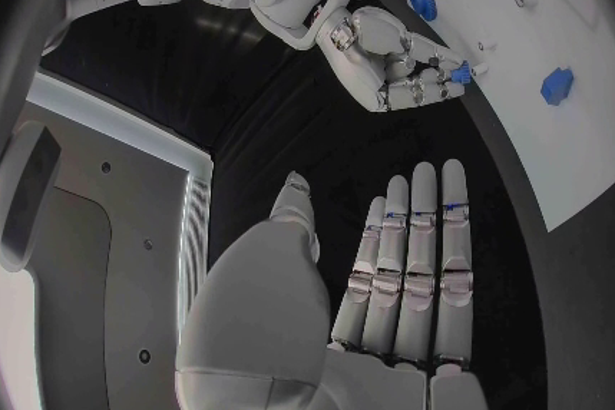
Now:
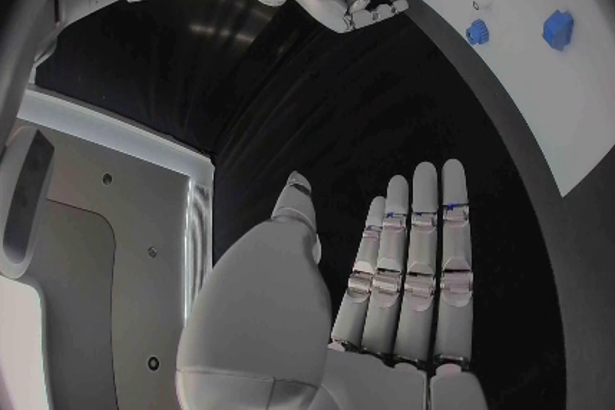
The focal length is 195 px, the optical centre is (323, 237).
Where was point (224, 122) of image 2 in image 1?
[225, 120]
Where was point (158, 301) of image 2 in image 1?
[152, 294]
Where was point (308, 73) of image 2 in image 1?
[312, 79]
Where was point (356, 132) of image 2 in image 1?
[356, 142]
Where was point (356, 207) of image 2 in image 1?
[352, 216]
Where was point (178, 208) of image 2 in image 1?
[176, 202]
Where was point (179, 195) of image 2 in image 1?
[178, 189]
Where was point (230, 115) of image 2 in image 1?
[231, 113]
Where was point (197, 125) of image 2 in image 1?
[198, 120]
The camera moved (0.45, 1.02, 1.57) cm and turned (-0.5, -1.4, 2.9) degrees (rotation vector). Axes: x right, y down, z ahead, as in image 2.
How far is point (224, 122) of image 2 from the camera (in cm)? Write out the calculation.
In image 1: (225, 120)
Lens distortion: too large to triangulate
Depth by eye ≈ 131.0 cm
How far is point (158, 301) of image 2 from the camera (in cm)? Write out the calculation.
In image 1: (152, 294)
Lens distortion: too large to triangulate
Depth by eye ≈ 99.6 cm
